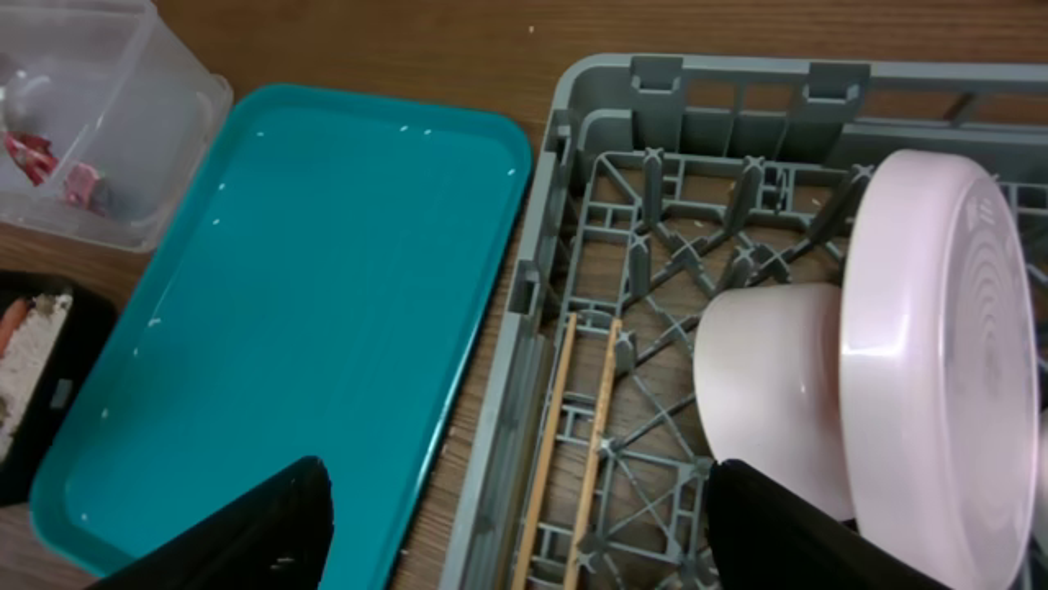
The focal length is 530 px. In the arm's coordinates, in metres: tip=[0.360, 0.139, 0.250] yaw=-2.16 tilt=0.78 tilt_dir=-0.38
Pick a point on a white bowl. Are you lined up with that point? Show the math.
White bowl: at (937, 318)
Where the gripper would land if it went straight down: (597, 478)
Offset right in the picture ~ 0.113 m
Offset up in the picture ~ 0.047 m
Picture right, in the arm's axes = (cos(yaw), sin(yaw)) = (cos(-2.16), sin(-2.16)) = (-0.556, -0.831)
Picture up, in the arm's axes = (-sin(yaw), cos(yaw)) = (0.831, -0.556)
Move = offset right * picture right + offset up * picture up = 0.113 * (-0.556, -0.831) + 0.047 * (0.831, -0.556) = (-0.024, -0.120) m
New position = tip + move = (0.360, 0.139) + (-0.024, -0.120) = (0.336, 0.019) m
Length of the move = sqrt((-0.024)**2 + (-0.120)**2) = 0.122 m
Lined up (within 0.02 m)? 0.122 >= 0.02, so no
